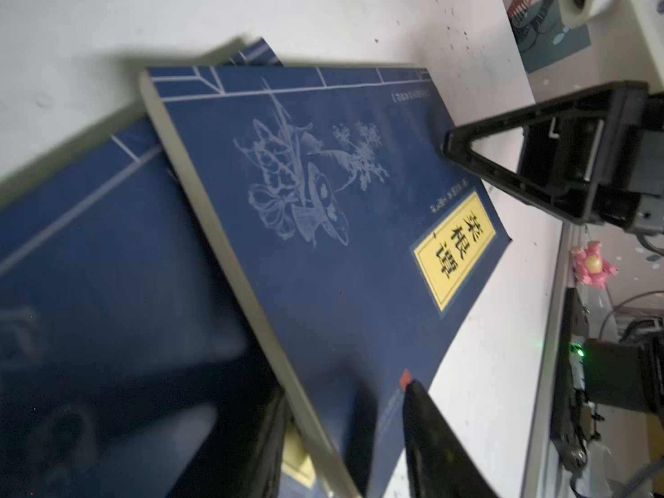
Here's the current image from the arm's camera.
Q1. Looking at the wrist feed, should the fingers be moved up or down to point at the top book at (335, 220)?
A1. up

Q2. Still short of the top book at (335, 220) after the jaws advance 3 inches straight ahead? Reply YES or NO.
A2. NO

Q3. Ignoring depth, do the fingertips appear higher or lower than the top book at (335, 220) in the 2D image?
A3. lower

